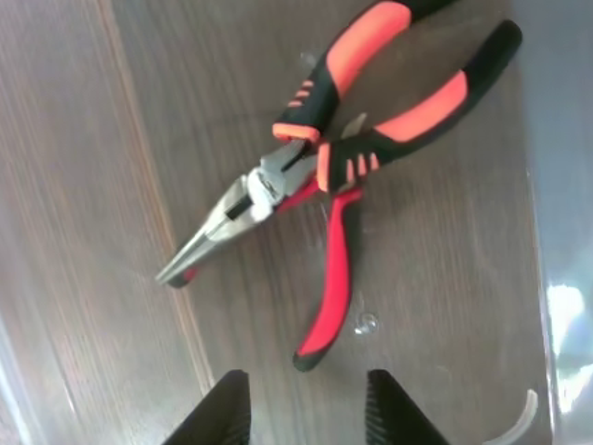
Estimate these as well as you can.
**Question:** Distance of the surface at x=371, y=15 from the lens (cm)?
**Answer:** ~17.4 centimeters

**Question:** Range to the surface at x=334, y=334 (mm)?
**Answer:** ~206 millimeters

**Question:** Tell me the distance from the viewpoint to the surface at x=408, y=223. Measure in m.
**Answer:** ~0.199 meters

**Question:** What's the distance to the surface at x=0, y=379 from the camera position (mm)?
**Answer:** ~220 millimeters

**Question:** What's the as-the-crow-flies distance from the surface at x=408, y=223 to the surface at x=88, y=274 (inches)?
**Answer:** ~5.9 inches

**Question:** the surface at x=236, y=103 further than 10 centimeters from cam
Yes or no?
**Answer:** yes

